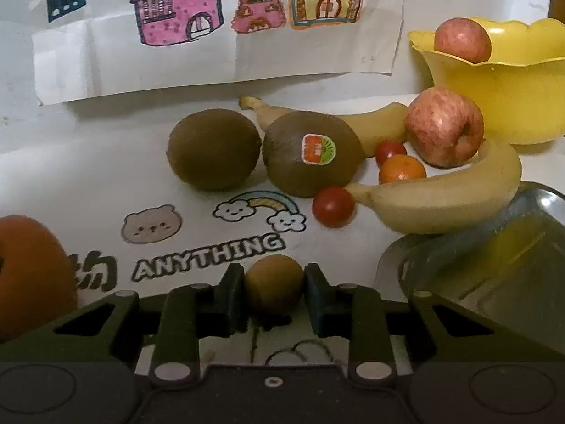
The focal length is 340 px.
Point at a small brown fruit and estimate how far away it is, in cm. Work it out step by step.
Position in the image: (273, 283)
Endpoints: (274, 255), (274, 314)
Size in pixels = 314 - 255 = 59 px
True size ≈ 2.4 cm
Distance from the camera = focal length × true size / size in pixels = 340 × 2.4 / 59 = 13.8 cm
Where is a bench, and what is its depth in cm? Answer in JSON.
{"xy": [41, 195], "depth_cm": 22.4}
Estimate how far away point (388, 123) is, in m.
0.27
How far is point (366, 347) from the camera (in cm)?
6.5
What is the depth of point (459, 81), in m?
0.25
